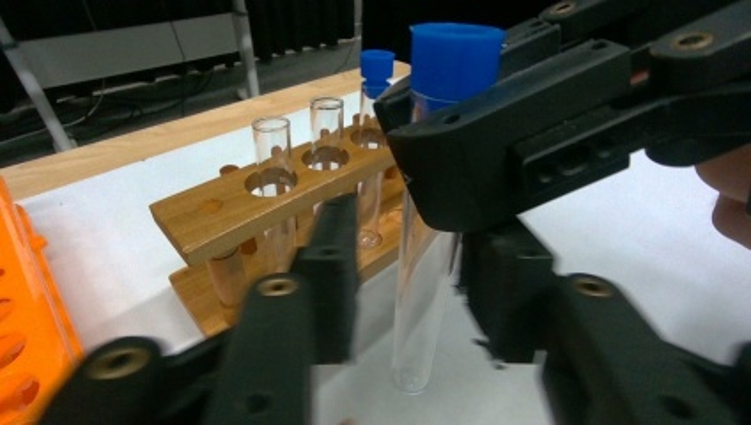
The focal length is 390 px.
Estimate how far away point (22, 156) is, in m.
1.407
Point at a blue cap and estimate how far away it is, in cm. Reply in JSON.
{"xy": [454, 48], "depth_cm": 6.9}
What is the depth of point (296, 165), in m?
0.176
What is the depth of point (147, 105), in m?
1.735
